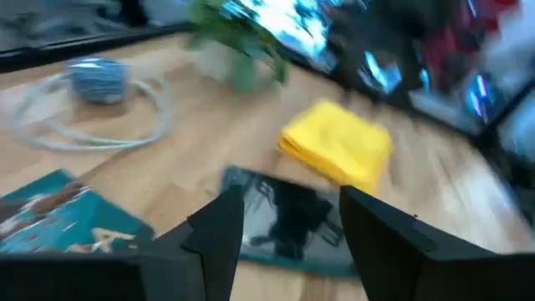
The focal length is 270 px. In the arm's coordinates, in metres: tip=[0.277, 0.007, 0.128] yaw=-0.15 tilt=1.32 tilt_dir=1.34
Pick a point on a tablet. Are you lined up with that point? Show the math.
Tablet: pixel (288, 218)
Going straight down, the gripper lands: below the picture
Error right in the picture ~ 0.055 m
Error up in the picture ~ 0.120 m
Picture right, in the arm's axes = (cos(yaw), sin(yaw)) = (cos(-0.15), sin(-0.15)) = (0.989, -0.149)
Picture up, in the arm's axes = (-sin(yaw), cos(yaw)) = (0.149, 0.989)
Move = error right * picture right + error up * picture up = 0.055 * (0.989, -0.149) + 0.120 * (0.149, 0.989) = (0.072, 0.110) m
Goal = tip + move = (0.277, 0.007) + (0.072, 0.110) = (0.349, 0.117) m
Length of the move = sqrt(0.072**2 + 0.110**2) = 0.131 m
Lined up (within 0.02 m)? 0.131 >= 0.02, so no
